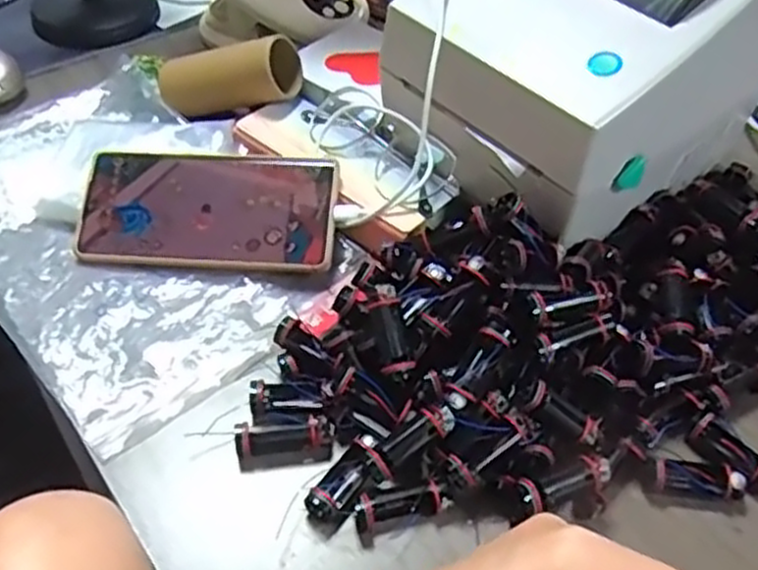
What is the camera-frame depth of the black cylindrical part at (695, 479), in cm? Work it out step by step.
Edges: (655, 475), (748, 484)
True size parallel to the image plane ~ 4.7 cm
Size in pixels = sqrt((748 - 655)**2 + (484 - 475)**2) = 93 px
Focal length ~ 770 px
Distance = focal length * true size / size in pixels = 770 * 4.7 / 93 = 38.9 cm
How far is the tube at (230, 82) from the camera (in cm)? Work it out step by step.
Edges: (160, 94), (301, 63)
True size parallel to the image plane ~ 10.4 cm
Size in pixels = sqrt((301 - 160)**2 + (94 - 63)**2) = 144 px
Distance = focal length * true size / size in pixels = 770 * 10.4 / 144 = 55.6 cm
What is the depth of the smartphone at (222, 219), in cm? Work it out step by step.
Edges: (82, 205), (333, 216)
True size parallel to the image plane ~ 15.8 cm
Size in pixels = sqrt((333 - 82)**2 + (216 - 205)**2) = 251 px
Distance = focal length * true size / size in pixels = 770 * 15.8 / 251 = 48.5 cm
